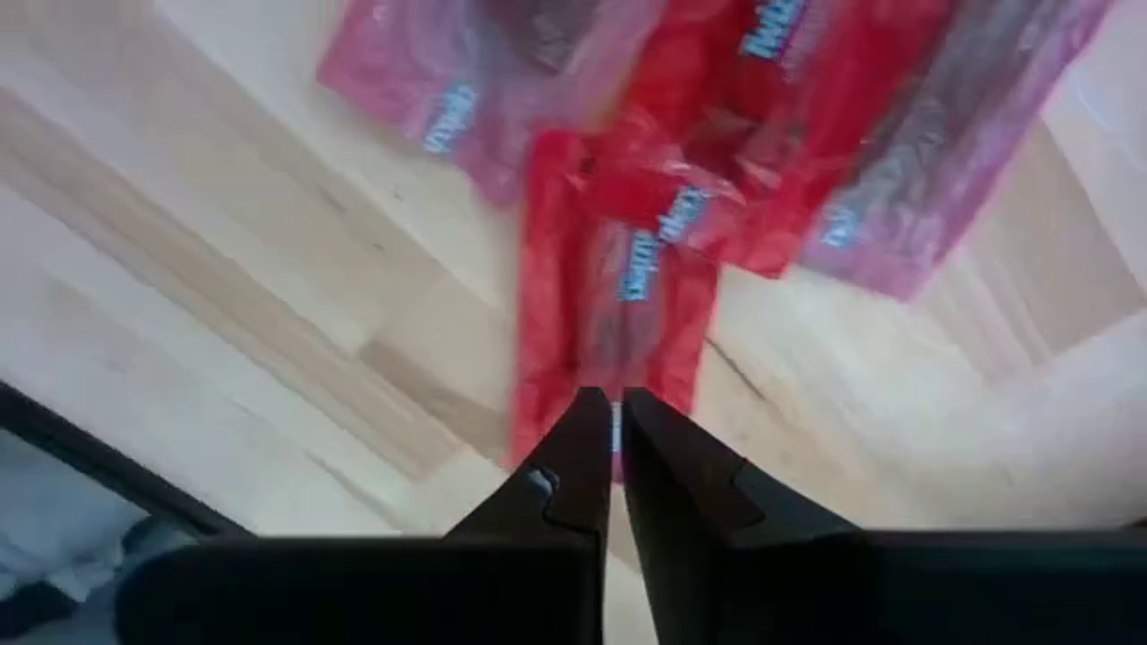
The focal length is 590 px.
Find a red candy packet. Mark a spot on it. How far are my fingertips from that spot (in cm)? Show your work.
Where the fingertips would meet: pixel (627, 419), depth ~ 10.9 cm
Red candy packet: pixel (615, 287), depth ~ 15.4 cm
Ahead = object depth - fingertip depth = 15.4 - 10.9 = 4.5 cm
Right of the fingertips ~ 0.1 cm
Down from the fingertips ~ -2.7 cm
Total distance = sqrt(ahead**2 + right**2 + down**2) = sqrt(4.5**2 + 0.1**2 + (-2.7)**2) = 5.2 cm
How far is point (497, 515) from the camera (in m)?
0.061
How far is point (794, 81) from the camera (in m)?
0.126
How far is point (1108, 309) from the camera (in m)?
0.157
